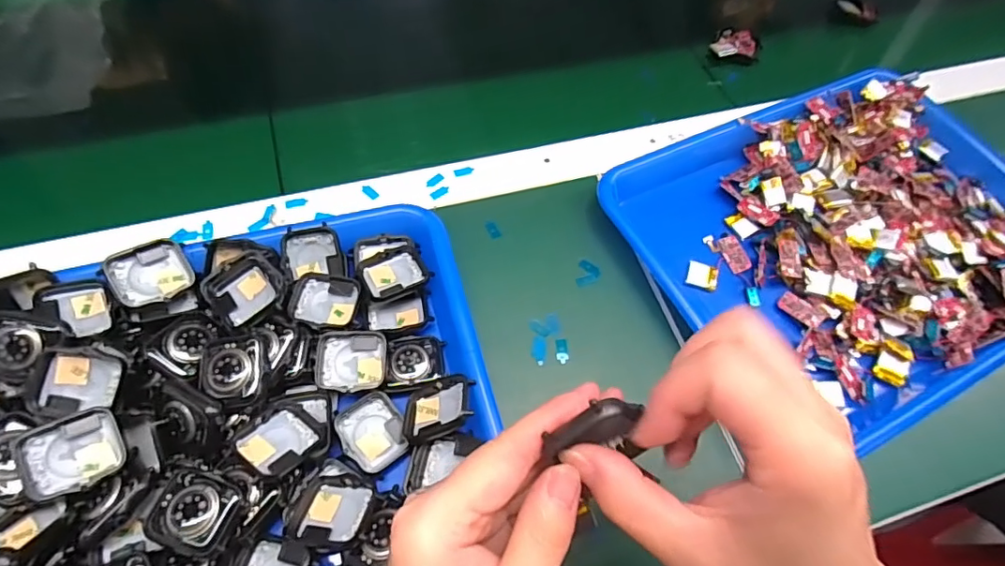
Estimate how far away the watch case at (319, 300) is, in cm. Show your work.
Edge pixels: (288, 301), (358, 301)
True size ≈ 4.6 cm
Size in pixels = 358 - 288 = 70 px
Focal length ≈ 520 px
Distance from the camera = focal length · true size / size in pixels = 520 · 4.6 / 70 = 34.2 cm
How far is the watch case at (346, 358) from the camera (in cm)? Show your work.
Edge pixels: (313, 366), (386, 366)
True size ≈ 4.6 cm
Size in pixels = 386 - 313 = 73 px
Distance from the camera = focal length · true size / size in pixels = 520 · 4.6 / 73 = 32.8 cm
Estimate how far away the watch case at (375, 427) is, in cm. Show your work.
Edge pixels: (352, 404), (393, 462)
True size ≈ 4.3 cm
Size in pixels = √((393 - 352)² + (462 - 404)²) = 71 px
Distance from the camera = focal length · true size / size in pixels = 520 · 4.3 / 71 = 31.5 cm
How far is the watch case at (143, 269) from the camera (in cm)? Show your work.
Edge pixels: (109, 288), (188, 259)
True size ≈ 5.2 cm
Size in pixels = √((188 - 109)² + (288 - 259)²) = 84 px
Distance from the camera = focal length · true size / size in pixels = 520 · 5.2 / 84 = 32.2 cm
